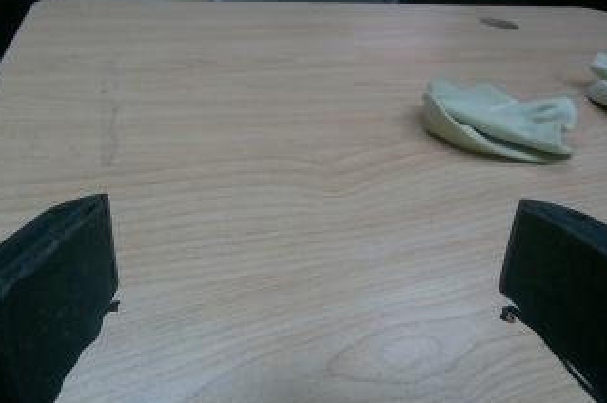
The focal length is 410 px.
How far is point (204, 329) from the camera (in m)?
0.151
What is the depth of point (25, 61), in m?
0.329
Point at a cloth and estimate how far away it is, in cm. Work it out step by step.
Pixel: (489, 124)
Opposite edges: (425, 108), (563, 132)
Span in the image = √((563 - 425)² + (132 - 108)²) = 140 px
Actual span ≈ 8.5 cm
Depth = focal length × actual span / span in the image = 410 × 8.5 / 140 = 24.9 cm
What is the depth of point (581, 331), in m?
0.072
